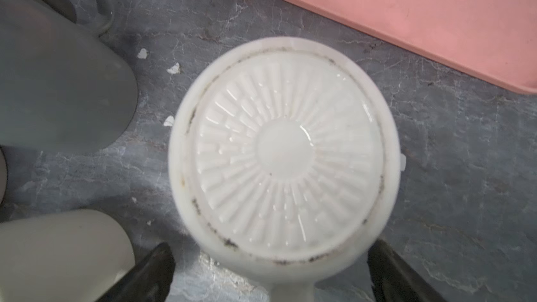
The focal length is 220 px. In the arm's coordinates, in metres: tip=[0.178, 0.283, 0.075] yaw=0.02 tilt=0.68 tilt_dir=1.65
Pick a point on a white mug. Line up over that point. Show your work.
White mug: at (284, 159)
Spot straight below the gripper: (267, 255)
Gap right in the image ≈ 0.008 m
Gap up in the image ≈ 0.037 m
Image right, in the arm's axes = (cos(yaw), sin(yaw)) = (cos(0.02), sin(0.02)) = (1.000, 0.020)
Image up, in the arm's axes = (-sin(yaw), cos(yaw)) = (-0.020, 1.000)
Move = gap right * image right + gap up * image up = 0.008 * (1.000, 0.020) + 0.037 * (-0.020, 1.000) = (0.007, 0.037) m
New position = tip + move = (0.178, 0.283) + (0.007, 0.037) = (0.185, 0.320) m
Distance to move = sqrt(0.007^2 + 0.037^2) = 0.038 m
Already lined up (within 0.02 m)? 0.038 >= 0.02, so no
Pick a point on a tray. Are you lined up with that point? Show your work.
Tray: at (421, 13)
Spot straight below the gripper: (267, 255)
Gap right in the image ≈ 0.126 m
Gap up in the image ≈ 0.158 m
Image right, in the arm's axes = (cos(yaw), sin(yaw)) = (cos(0.02), sin(0.02)) = (1.000, 0.020)
Image up, in the arm's axes = (-sin(yaw), cos(yaw)) = (-0.020, 1.000)
Move = gap right * image right + gap up * image up = 0.126 * (1.000, 0.020) + 0.158 * (-0.020, 1.000) = (0.123, 0.161) m
New position = tip + move = (0.178, 0.283) + (0.123, 0.161) = (0.301, 0.444) m
Distance to move = sqrt(0.123^2 + 0.161^2) = 0.203 m
Lined up (within 0.02 m)? 0.203 >= 0.02, so no
